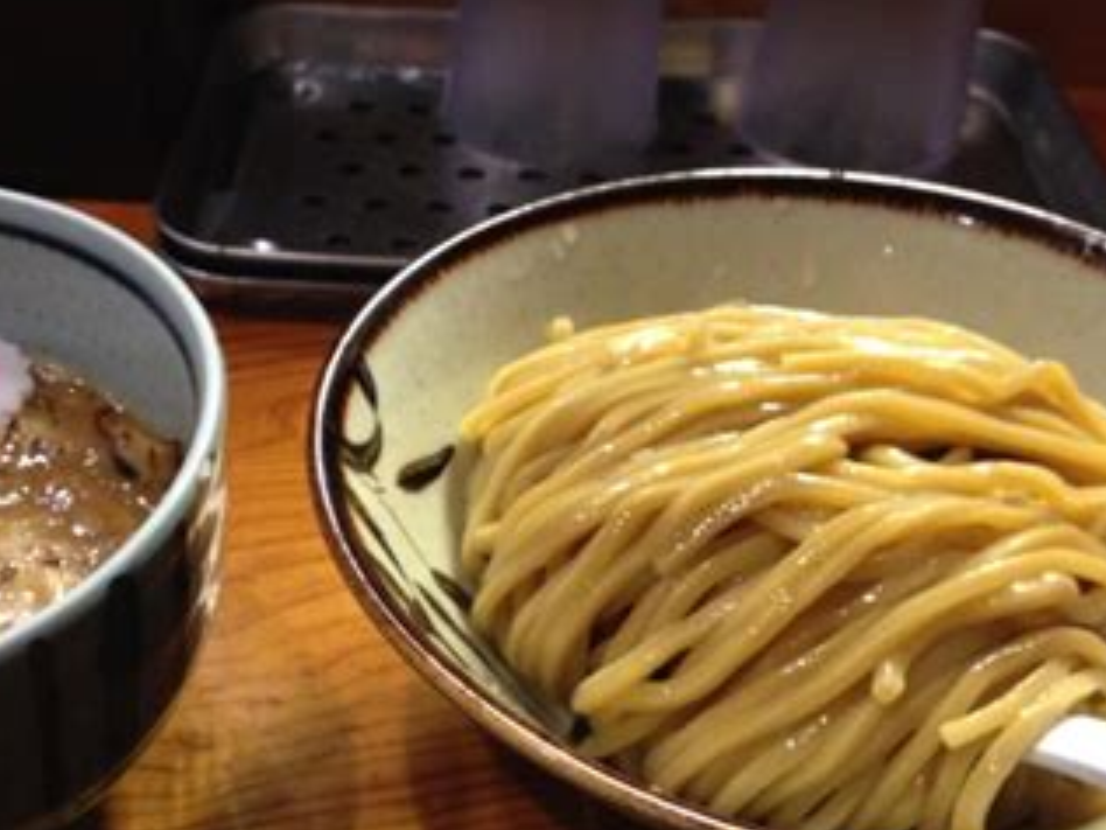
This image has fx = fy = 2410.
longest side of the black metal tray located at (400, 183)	0.30 metres.
